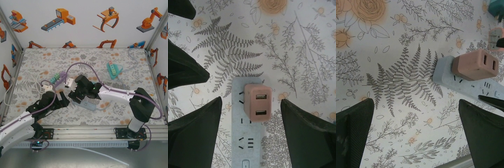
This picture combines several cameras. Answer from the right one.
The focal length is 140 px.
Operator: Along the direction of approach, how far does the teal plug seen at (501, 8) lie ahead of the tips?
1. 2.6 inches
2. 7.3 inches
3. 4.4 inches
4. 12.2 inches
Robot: 2
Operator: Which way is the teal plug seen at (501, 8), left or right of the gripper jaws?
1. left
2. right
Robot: 2
